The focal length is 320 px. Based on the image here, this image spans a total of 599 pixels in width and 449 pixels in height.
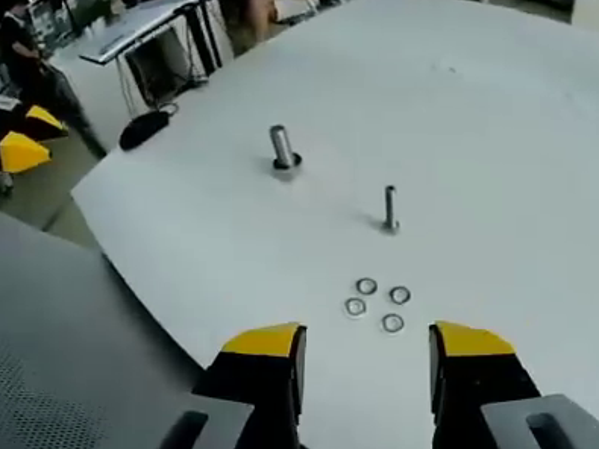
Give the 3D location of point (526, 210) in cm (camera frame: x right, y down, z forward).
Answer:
(23.2, -0.9, 27.0)

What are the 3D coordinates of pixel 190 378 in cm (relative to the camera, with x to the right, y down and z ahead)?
(-10.4, 14.2, 25.9)

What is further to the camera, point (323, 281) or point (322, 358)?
point (323, 281)

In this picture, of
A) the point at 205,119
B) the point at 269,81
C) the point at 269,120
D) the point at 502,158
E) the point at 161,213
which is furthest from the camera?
the point at 269,81

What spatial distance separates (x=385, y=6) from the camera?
0.75 meters

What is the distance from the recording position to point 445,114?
1.276 feet

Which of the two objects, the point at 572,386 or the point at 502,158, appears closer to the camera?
the point at 572,386

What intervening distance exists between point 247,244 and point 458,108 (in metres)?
0.34

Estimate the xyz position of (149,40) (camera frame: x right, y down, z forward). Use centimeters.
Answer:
(-115.3, -126.1, 186.0)

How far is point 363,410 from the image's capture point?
0.21 meters

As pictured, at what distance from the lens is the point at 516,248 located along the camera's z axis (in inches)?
9.86

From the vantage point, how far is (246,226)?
0.34 m

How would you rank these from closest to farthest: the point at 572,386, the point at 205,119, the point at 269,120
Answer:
the point at 572,386 < the point at 269,120 < the point at 205,119

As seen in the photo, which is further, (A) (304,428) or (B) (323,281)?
(B) (323,281)

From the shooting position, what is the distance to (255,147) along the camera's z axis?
1.400 ft

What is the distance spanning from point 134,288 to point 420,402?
0.992 ft

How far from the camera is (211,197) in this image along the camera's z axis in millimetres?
382

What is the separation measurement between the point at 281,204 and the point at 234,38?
2.42 m

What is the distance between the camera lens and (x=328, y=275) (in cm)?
28.5

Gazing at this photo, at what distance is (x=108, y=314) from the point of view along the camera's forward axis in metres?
0.31

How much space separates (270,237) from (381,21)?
660mm

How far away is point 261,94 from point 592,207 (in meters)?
0.52

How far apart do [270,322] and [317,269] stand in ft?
0.21
